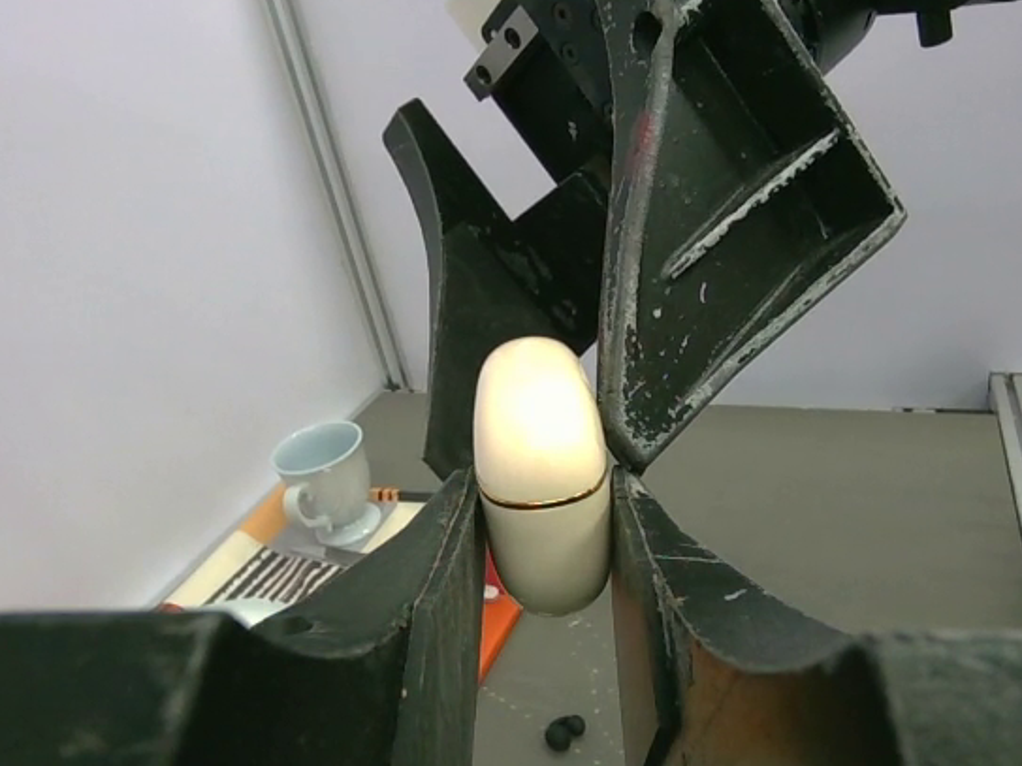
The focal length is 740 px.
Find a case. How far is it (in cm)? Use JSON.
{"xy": [541, 473], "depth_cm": 11.5}
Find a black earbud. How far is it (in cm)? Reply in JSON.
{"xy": [563, 731], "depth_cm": 47.2}
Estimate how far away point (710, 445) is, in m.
0.734
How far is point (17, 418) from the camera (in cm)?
59.1
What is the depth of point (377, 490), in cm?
75.3
